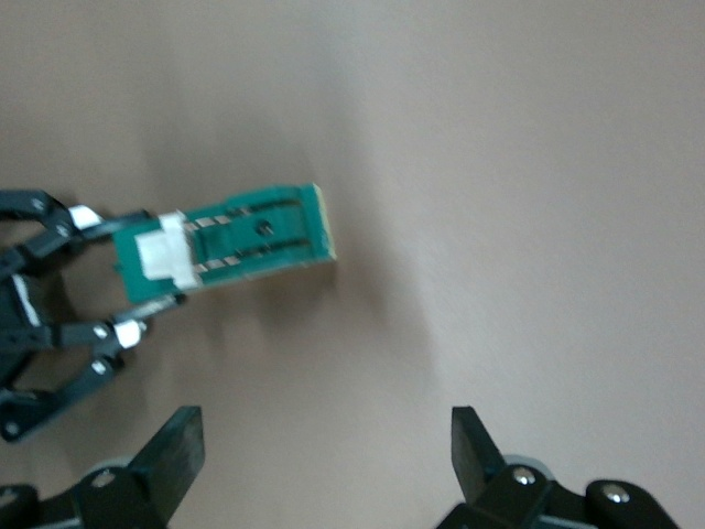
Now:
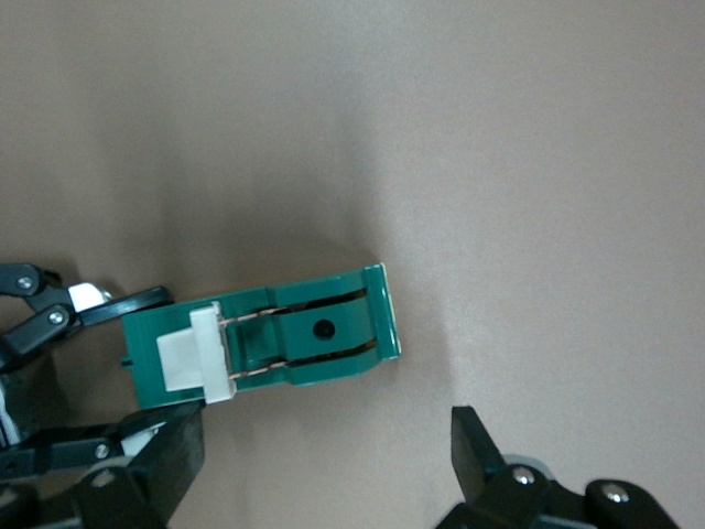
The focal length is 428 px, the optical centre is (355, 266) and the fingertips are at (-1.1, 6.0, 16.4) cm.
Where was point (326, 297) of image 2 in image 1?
[264, 202]
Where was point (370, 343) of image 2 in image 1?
[303, 241]
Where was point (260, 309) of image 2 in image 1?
[214, 215]
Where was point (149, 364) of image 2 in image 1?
[134, 266]
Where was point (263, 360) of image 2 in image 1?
[221, 257]
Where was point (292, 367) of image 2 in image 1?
[242, 260]
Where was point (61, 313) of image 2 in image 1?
[64, 226]
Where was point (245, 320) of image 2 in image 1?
[205, 226]
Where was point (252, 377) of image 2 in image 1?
[213, 272]
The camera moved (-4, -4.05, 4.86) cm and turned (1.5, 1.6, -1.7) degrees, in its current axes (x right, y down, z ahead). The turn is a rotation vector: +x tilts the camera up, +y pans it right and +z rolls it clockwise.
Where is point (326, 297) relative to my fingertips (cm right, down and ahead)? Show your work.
Same point in image 1: (264, 202)
Lens distortion: small
Without the rotation = (264, 202) rotated by (-1.5, -1.6, 1.7) degrees = (254, 210)
Disparity in y = 210 − 297 = -87 px
Pixels from centre = 210 − 266 = -56 px
Depth = (focal length × move down − pixels from centre × move ahead) ÷ disparity = (428 × (-4.05) − (-56) × 4.86) ÷ (-87) = (-1733.4 − (-272.16)) ÷ (-87) = -1461.24 ÷ (-87) = 16.8 cm
Right of the camera = (x − centre x) × depth ÷ focal length = (326 − 355) × 16.8 ÷ 428 = -1.1 cm
Down from the camera = (y − centre y) × depth ÷ focal length = (297 − 266) × 16.8 ÷ 428 = 1.2 cm
From the fingertips = (right, down, depth) − fingertips = (-1.1, 1.2, 16.8) − (-1.1, 6.0, 16.4) = (0.0, -4.8, 0.4) cm
Would the fingertips close on that exact spot? no
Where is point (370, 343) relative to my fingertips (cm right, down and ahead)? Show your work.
Same point in image 1: (303, 241)
Lens distortion: small
Without the rotation = (303, 241) rotated by (-1.5, -1.6, 1.7) degrees = (292, 250)
Disparity in y = 250 − 343 = -93 px
Pixels from centre = 250 − 266 = -16 px
Depth = (focal length × move down − pixels from centre × move ahead) ÷ disparity = (428 × (-4.05) − (-16) × 4.86) ÷ (-93) = (-1733.4 − (-77.76)) ÷ (-93) = -1655.64 ÷ (-93) = 17.8 cm
Right of the camera = (x − centre x) × depth ÷ focal length = (370 − 355) × 17.8 ÷ 428 = 0.6 cm
Down from the camera = (y − centre y) × depth ÷ focal length = (343 − 266) × 17.8 ÷ 428 = 3.2 cm
From the fingertips = (right, down, depth) − fingertips = (0.6, 3.2, 17.8) − (-1.1, 6.0, 16.4) = (1.7, -2.8, 1.4) cm
Would the fingertips close on that exact spot? no
